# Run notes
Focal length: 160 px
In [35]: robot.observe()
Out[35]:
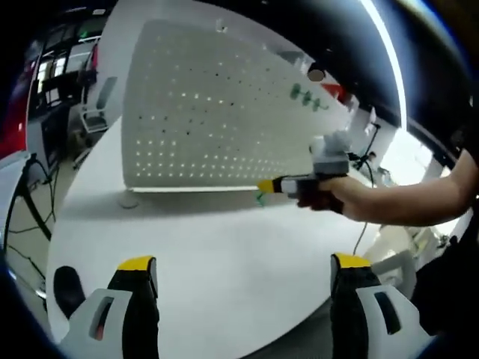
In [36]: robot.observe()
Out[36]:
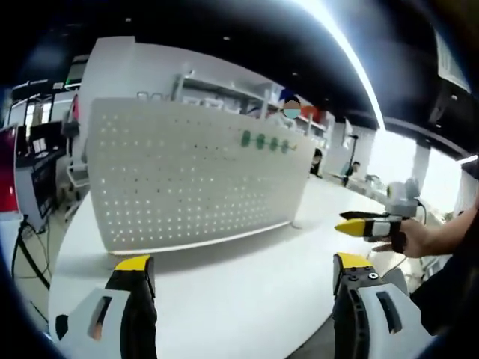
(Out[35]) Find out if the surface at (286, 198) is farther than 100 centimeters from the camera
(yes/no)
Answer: no
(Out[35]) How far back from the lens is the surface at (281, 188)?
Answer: The estimated depth of the surface at (281, 188) from the camera is 27.8 centimeters.
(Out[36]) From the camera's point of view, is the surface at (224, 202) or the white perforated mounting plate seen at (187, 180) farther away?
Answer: As for the white perforated mounting plate seen at (187, 180) and the surface at (224, 202), the farther away is the surface at (224, 202).
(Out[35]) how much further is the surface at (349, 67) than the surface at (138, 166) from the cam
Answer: Along the optical axis, the surface at (349, 67) is offset behind the surface at (138, 166) by 196.3 centimeters.
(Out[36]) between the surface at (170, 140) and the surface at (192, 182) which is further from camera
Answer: Comparing the surface at (170, 140) with the surface at (192, 182), the object at greater depth is the surface at (192, 182).
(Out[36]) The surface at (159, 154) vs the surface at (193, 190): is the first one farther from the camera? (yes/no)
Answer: no
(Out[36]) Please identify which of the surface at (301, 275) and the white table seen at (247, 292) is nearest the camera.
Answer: Between the surface at (301, 275) and the white table seen at (247, 292), the one that comes first in depth is the white table seen at (247, 292).
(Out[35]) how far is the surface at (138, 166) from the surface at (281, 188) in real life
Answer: The segment joining the surface at (281, 188) and the surface at (138, 166) has a length of 30.0 centimeters.
